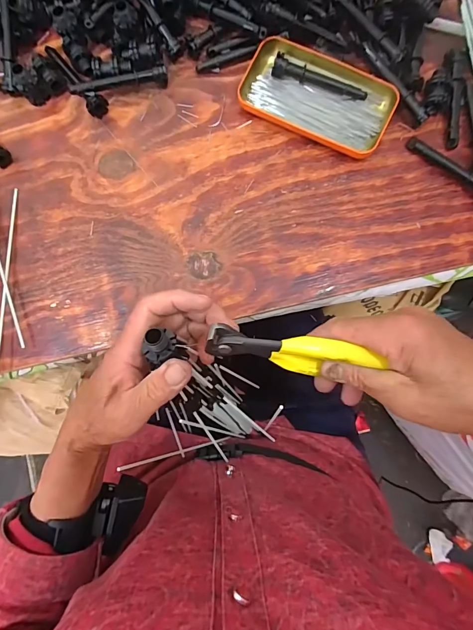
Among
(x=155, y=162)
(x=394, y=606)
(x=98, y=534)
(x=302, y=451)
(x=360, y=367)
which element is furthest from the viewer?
(x=302, y=451)

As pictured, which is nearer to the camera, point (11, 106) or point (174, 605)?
point (174, 605)

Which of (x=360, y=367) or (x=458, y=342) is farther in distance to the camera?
(x=360, y=367)

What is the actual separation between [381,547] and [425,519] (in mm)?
890

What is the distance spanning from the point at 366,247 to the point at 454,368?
0.552 ft

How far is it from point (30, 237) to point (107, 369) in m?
0.196

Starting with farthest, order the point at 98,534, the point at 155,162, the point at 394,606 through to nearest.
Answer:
the point at 155,162, the point at 98,534, the point at 394,606

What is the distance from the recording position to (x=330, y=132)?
363 millimetres

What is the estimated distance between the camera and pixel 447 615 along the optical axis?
0.755 feet

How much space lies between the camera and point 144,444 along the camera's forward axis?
0.504 meters

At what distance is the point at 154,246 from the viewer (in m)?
0.366

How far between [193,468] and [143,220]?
0.884ft

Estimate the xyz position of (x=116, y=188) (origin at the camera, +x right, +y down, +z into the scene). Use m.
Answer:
(-0.121, -0.127, 0.372)

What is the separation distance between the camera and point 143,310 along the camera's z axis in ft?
0.852

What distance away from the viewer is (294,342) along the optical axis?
10.01 inches

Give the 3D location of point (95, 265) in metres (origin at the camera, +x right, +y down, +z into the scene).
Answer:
(-0.139, -0.049, 0.365)

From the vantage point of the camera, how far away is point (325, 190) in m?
0.364

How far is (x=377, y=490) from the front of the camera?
47.6cm

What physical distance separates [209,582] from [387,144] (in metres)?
0.398

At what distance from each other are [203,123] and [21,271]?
0.781ft

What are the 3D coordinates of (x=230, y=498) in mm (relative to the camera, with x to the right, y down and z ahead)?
(-5, 164, 328)

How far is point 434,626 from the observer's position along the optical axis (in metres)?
0.195

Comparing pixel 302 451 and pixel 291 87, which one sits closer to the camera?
pixel 291 87
